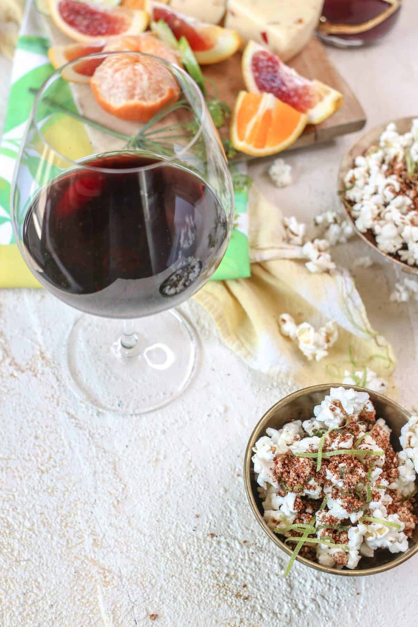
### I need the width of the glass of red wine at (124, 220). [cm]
10.5 centimeters.

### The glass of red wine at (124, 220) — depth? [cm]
43.5 centimeters.

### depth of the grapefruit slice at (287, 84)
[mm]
652 millimeters.

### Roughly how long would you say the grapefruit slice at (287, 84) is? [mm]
71 millimeters.

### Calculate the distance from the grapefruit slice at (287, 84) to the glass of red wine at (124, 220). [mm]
260 millimeters.

